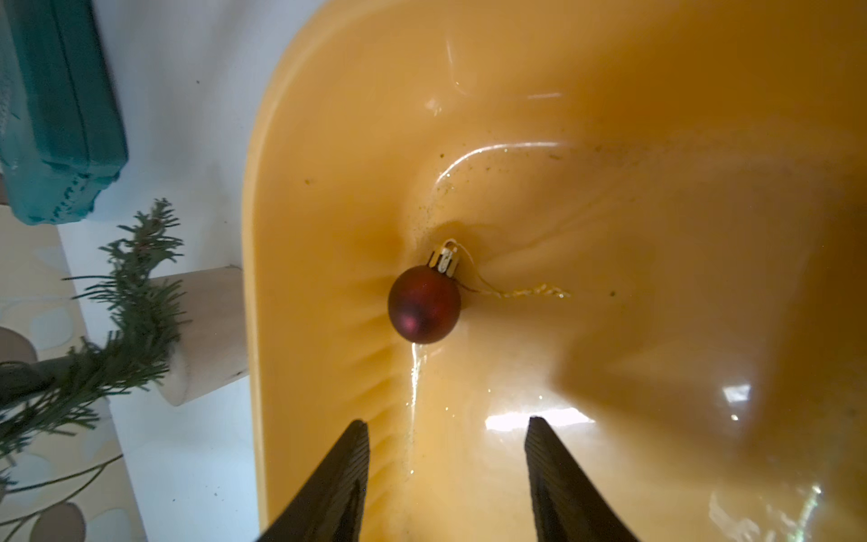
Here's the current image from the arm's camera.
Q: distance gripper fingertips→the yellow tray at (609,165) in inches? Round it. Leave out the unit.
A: 4
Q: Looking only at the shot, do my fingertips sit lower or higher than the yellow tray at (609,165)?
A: lower
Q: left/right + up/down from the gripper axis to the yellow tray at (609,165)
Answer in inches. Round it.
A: 2 right, 3 up
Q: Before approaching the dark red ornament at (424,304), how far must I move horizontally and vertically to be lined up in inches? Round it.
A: 0 left, 1 up
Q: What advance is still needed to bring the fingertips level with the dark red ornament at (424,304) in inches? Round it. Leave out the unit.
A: 1
